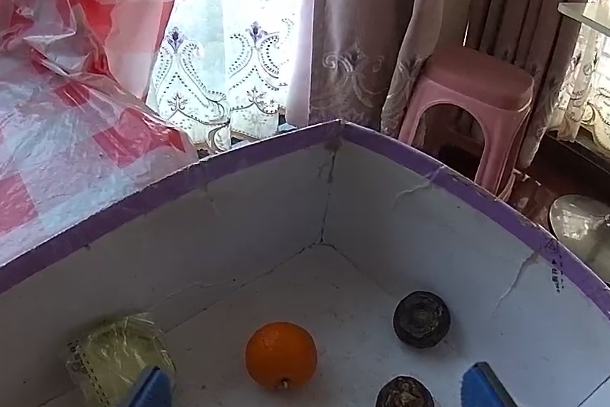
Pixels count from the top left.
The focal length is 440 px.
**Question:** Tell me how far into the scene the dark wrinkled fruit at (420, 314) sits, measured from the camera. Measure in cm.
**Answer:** 29.4 cm

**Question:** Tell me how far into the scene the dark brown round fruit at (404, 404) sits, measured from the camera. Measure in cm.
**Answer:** 25.1 cm

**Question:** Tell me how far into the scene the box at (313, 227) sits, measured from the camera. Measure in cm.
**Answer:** 34.8 cm

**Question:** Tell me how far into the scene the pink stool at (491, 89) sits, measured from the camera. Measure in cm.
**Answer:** 93.6 cm

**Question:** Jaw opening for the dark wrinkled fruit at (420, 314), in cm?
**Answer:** 3.9 cm

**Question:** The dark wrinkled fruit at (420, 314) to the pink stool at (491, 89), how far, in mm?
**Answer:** 850 mm

